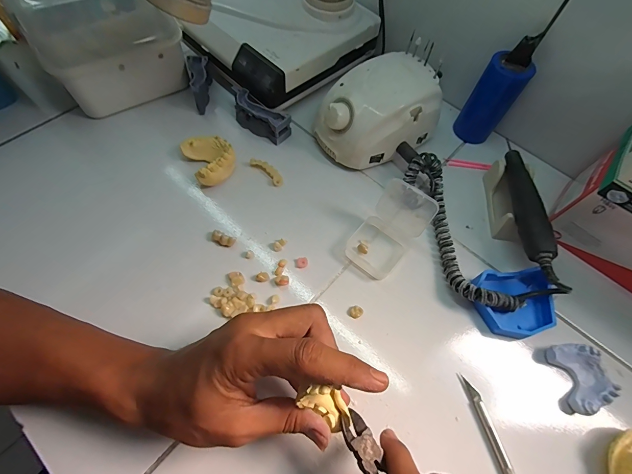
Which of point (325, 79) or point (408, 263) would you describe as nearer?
point (408, 263)

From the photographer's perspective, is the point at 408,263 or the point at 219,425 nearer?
the point at 219,425

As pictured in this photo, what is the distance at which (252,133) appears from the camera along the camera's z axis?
424mm

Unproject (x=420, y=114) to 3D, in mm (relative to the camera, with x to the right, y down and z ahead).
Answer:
(123, -143, 375)

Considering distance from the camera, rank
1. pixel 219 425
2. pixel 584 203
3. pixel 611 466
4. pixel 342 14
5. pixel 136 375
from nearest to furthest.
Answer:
pixel 219 425 < pixel 136 375 < pixel 611 466 < pixel 584 203 < pixel 342 14

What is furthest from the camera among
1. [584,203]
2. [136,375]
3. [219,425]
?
[584,203]

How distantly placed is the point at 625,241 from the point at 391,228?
225mm

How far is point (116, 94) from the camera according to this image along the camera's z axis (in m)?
0.405

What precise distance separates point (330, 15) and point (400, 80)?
14.2cm

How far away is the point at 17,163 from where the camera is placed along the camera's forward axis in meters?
0.407

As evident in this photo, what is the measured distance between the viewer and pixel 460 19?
0.410 meters

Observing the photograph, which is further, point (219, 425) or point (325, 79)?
point (325, 79)

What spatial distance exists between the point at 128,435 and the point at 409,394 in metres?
0.239

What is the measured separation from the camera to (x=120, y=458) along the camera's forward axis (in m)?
0.255

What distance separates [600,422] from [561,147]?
34.0 cm

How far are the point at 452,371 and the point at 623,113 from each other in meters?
0.394

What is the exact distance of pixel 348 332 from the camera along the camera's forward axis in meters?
0.313

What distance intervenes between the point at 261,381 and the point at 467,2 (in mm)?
489

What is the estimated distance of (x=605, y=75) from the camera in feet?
1.313

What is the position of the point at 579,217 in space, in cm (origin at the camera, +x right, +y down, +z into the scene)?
(27.6, -2.0, 33.6)

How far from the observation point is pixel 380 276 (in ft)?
1.123

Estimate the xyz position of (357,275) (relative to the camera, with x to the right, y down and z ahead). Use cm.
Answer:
(4.5, 4.1, 34.3)

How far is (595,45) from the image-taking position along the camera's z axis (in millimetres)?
393
